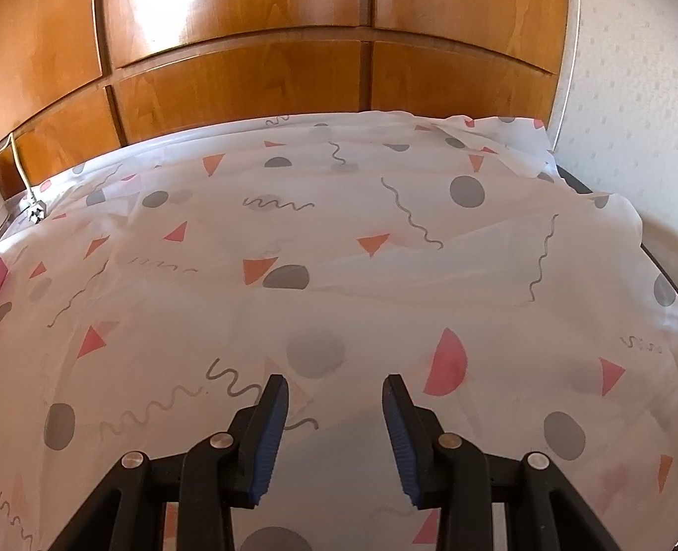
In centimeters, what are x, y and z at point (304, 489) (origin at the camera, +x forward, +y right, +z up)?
(10.1, -1.4, -8.6)

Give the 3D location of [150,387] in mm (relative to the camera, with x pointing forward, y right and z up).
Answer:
(134, -102, -59)

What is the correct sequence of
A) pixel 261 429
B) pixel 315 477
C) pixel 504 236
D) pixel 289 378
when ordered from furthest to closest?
1. pixel 504 236
2. pixel 289 378
3. pixel 315 477
4. pixel 261 429

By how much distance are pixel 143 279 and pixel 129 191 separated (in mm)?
165

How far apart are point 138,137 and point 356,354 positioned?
0.473 m

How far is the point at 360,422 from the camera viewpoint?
0.123 meters

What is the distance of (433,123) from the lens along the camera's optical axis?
412 millimetres

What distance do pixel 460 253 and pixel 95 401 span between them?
254mm

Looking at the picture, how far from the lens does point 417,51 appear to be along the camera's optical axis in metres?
0.360

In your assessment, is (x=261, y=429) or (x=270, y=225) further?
(x=270, y=225)

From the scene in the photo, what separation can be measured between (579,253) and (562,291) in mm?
45

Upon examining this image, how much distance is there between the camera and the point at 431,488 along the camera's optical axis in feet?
0.192

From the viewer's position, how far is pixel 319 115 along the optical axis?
0.407m

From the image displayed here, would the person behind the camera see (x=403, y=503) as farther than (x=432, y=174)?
No

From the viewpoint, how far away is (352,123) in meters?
0.404

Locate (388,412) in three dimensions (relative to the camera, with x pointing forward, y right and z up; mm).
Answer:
(100, 18, -49)

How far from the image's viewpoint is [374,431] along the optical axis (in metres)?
0.120

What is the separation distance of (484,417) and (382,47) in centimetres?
46.6

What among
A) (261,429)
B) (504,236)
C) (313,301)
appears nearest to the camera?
(261,429)

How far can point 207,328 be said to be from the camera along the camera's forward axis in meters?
0.165

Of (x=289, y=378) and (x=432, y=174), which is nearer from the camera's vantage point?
(x=289, y=378)

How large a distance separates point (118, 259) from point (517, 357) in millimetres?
305

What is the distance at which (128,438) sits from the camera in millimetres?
110
